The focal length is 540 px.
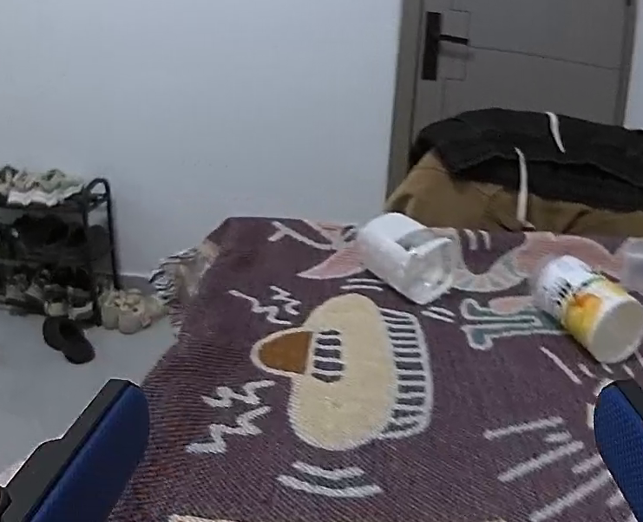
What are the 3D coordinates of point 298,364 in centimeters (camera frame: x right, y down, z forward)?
(-1.9, 8.3, 42.2)

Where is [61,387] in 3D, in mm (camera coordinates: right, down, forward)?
(-821, 403, 1508)

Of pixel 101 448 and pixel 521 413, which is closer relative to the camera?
pixel 101 448

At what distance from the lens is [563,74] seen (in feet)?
5.63

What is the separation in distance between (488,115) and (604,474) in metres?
0.70

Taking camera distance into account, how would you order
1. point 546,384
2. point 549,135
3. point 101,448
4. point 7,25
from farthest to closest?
1. point 7,25
2. point 549,135
3. point 546,384
4. point 101,448

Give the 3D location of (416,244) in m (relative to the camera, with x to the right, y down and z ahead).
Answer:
(0.093, -0.016, 0.518)

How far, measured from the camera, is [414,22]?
1.67 m

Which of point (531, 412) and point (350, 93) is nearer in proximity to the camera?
point (531, 412)

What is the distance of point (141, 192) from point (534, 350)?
175.9cm

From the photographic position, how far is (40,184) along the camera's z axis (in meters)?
1.70

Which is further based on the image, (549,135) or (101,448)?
(549,135)

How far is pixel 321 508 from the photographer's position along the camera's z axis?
280 millimetres

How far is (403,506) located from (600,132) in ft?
2.58

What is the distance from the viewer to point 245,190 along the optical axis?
75.84 inches

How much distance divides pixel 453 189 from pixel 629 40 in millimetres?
1431

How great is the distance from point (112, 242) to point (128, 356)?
0.49 m

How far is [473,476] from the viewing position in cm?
30.4

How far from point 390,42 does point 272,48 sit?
16.16 inches

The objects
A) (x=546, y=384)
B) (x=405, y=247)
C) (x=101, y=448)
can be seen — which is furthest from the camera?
(x=405, y=247)

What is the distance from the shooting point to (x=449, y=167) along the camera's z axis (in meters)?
0.82

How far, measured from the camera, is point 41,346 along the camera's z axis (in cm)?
169.5

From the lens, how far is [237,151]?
6.137 ft
